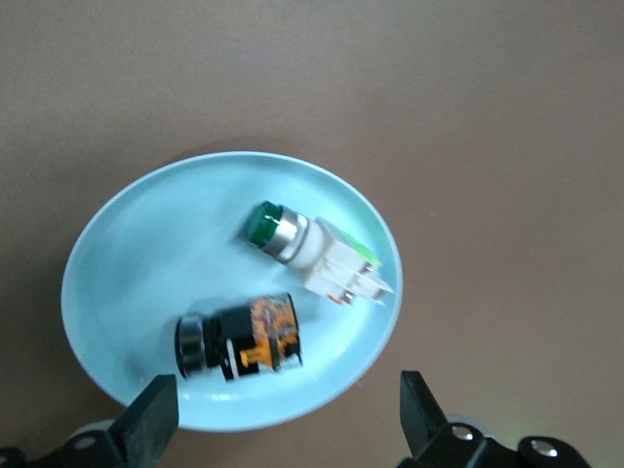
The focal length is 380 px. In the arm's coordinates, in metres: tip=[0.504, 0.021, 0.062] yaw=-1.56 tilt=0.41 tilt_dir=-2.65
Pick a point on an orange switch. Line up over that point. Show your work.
Orange switch: pixel (244, 336)
Going straight down, the gripper lands at: (274, 297)
Gap right in the picture ≈ -0.020 m
Gap up in the picture ≈ -0.009 m
Picture right, in the arm's axes = (cos(yaw), sin(yaw)) = (cos(-1.56), sin(-1.56)) = (0.011, -1.000)
Picture up, in the arm's axes = (-sin(yaw), cos(yaw)) = (1.000, 0.011)
Move = gap right × picture right + gap up × picture up = -0.020 × (0.011, -1.000) + (-0.009) × (1.000, 0.011) = (-0.009, 0.020) m
Goal = tip + move = (0.504, 0.021) + (-0.009, 0.020) = (0.495, 0.041) m
Distance to move = √((-0.009)² + 0.020²) = 0.022 m
Already lined up (within 0.02 m)? 0.022 ≥ 0.02, so no
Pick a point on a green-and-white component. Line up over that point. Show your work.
Green-and-white component: pixel (312, 251)
Going straight down, the gripper lands at: (274, 297)
Gap right in the picture ≈ 0.019 m
Gap up in the picture ≈ 0.037 m
Picture right, in the arm's axes = (cos(yaw), sin(yaw)) = (cos(-1.56), sin(-1.56)) = (0.011, -1.000)
Picture up, in the arm's axes = (-sin(yaw), cos(yaw)) = (1.000, 0.011)
Move = gap right × picture right + gap up × picture up = 0.019 × (0.011, -1.000) + 0.037 × (1.000, 0.011) = (0.037, -0.019) m
Goal = tip + move = (0.504, 0.021) + (0.037, -0.019) = (0.541, 0.002) m
Distance to move = √(0.037² + (-0.019)²) = 0.042 m
Already lined up (within 0.02 m)? 0.042 ≥ 0.02, so no
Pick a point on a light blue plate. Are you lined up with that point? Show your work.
Light blue plate: pixel (147, 253)
Going straight down, the gripper lands at: (274, 297)
Gap right in the picture ≈ -0.066 m
Gap up in the picture ≈ 0.035 m
Picture right, in the arm's axes = (cos(yaw), sin(yaw)) = (cos(-1.56), sin(-1.56)) = (0.011, -1.000)
Picture up, in the arm's axes = (-sin(yaw), cos(yaw)) = (1.000, 0.011)
Move = gap right × picture right + gap up × picture up = -0.066 × (0.011, -1.000) + 0.035 × (1.000, 0.011) = (0.034, 0.066) m
Goal = tip + move = (0.504, 0.021) + (0.034, 0.066) = (0.538, 0.087) m
Distance to move = √(0.034² + 0.066²) = 0.074 m
Lined up (within 0.02 m)? 0.074 ≥ 0.02, so no
